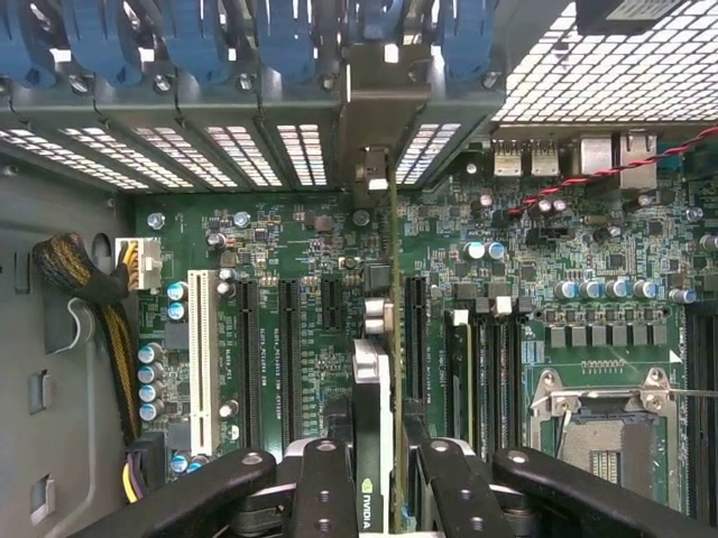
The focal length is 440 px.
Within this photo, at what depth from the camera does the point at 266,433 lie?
0.216 metres

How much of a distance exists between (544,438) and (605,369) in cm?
4.7

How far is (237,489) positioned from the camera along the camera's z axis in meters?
0.088

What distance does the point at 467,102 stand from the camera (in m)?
0.112

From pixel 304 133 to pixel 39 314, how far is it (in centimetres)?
11.6

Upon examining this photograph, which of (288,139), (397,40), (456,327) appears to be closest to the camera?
(397,40)

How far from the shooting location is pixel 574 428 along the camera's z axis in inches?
8.65

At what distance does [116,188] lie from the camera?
0.652ft

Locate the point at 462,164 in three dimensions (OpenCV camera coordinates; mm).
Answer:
(50, -53, 211)

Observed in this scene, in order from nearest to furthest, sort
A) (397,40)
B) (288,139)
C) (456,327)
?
(397,40)
(288,139)
(456,327)

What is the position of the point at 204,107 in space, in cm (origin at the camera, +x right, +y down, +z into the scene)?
(-3.9, -4.2, 11.1)

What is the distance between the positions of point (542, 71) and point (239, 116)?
95 mm

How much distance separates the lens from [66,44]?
4.07 inches

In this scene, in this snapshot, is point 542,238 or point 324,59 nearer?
point 324,59

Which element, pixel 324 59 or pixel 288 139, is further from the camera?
pixel 288 139

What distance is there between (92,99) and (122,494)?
184mm

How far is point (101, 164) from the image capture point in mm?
159

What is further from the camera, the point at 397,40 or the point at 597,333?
the point at 597,333

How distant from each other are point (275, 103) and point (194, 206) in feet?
0.398

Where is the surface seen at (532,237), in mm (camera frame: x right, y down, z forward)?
(87, -19, 218)

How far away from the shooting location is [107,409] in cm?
19.9

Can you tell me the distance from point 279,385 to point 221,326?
0.040 metres

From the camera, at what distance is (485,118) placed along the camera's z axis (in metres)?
0.123
